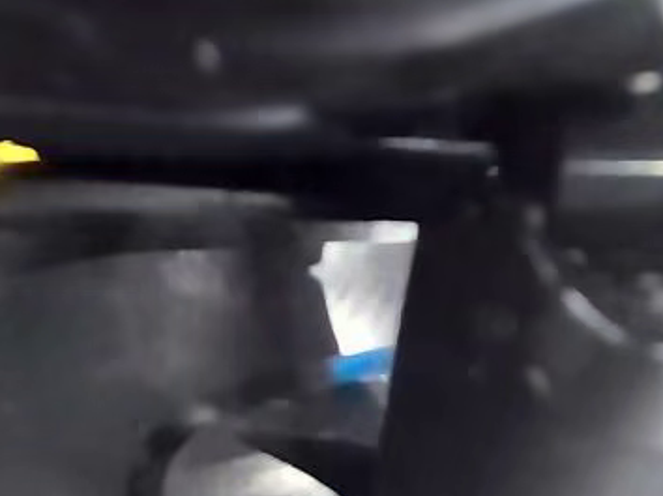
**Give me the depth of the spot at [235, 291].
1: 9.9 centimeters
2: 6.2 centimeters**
1: 9.9 centimeters

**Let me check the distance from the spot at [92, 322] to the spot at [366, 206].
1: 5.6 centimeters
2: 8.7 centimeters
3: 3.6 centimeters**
1: 5.6 centimeters

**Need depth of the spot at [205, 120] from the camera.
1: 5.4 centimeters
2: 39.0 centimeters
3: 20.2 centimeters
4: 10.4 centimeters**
1: 5.4 centimeters

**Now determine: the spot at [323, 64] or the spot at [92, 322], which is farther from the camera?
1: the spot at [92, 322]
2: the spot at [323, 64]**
1: the spot at [92, 322]

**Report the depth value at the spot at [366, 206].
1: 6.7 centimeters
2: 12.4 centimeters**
1: 6.7 centimeters

